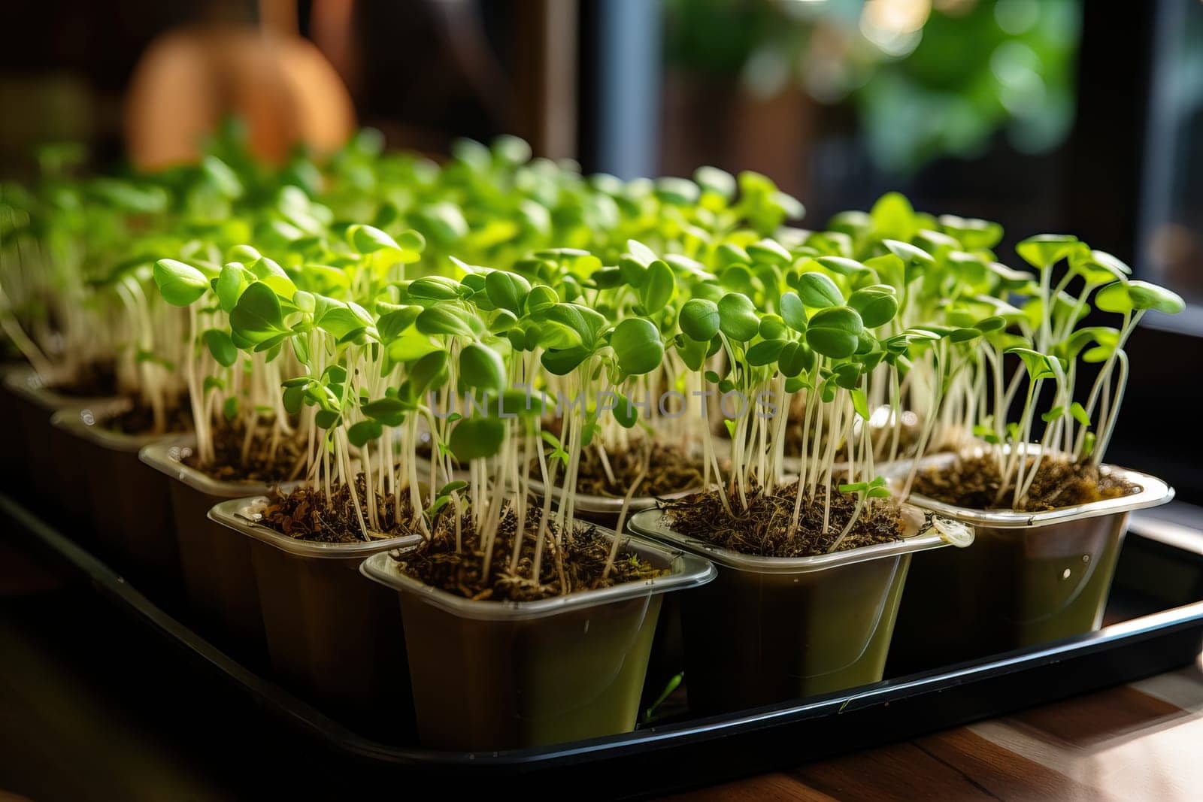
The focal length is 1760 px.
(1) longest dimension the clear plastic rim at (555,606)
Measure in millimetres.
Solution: 68
